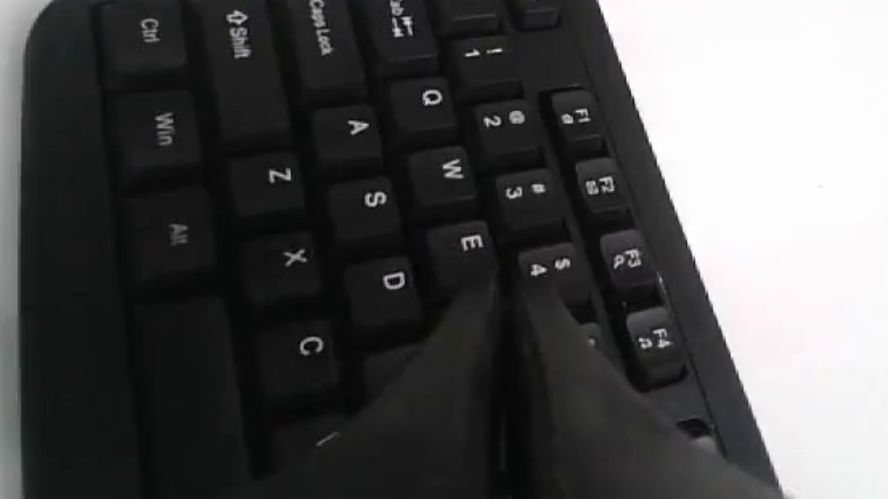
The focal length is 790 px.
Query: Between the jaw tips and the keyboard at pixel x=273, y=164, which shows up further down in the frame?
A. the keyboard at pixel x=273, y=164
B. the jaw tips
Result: B.
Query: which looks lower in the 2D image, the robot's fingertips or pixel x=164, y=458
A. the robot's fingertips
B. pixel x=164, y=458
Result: B.
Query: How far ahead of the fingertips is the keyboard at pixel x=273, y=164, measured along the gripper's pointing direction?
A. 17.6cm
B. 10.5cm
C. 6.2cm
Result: C.
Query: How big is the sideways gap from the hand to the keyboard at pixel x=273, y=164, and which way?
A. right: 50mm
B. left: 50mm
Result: B.
